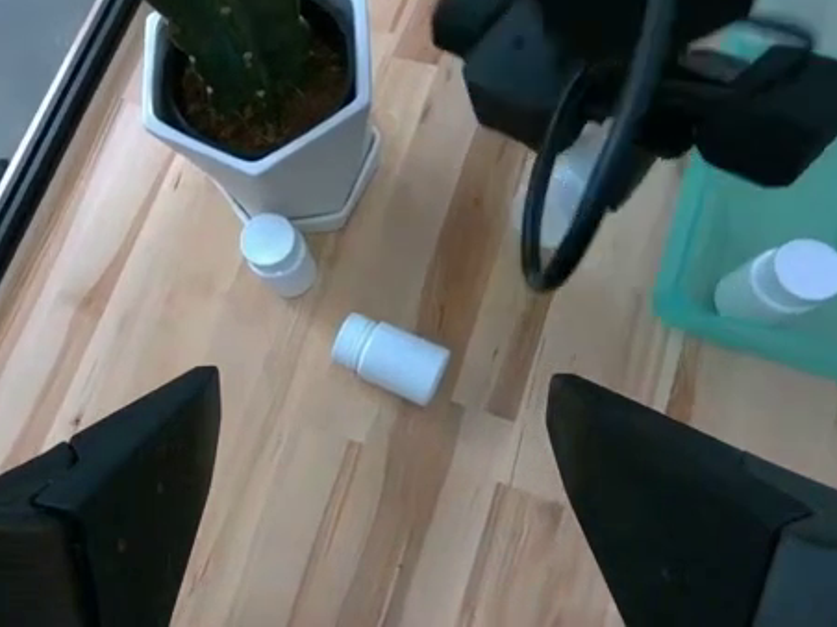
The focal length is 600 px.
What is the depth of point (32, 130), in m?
0.498
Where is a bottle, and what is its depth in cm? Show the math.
Pixel: (395, 359)
Edge pixels: (337, 335), (439, 379)
Size in the image = √((439 - 337)² + (379 - 335)²) = 111 px
Actual size ≈ 7.1 cm
Distance = focal length · actual size / size in the image = 600 · 7.1 / 111 = 38.4 cm
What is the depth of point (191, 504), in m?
0.091
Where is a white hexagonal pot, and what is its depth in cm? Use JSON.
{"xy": [304, 184], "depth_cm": 36.6}
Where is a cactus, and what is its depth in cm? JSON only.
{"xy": [226, 0], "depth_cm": 26.4}
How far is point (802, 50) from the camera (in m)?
0.238
